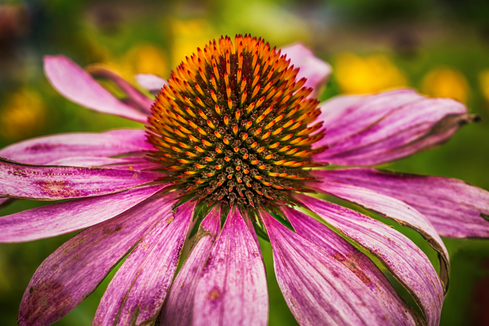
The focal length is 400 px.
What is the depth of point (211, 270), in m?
0.050
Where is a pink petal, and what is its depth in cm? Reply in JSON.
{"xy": [387, 126], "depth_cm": 7.5}
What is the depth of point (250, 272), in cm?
5.0
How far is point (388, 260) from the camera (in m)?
0.053
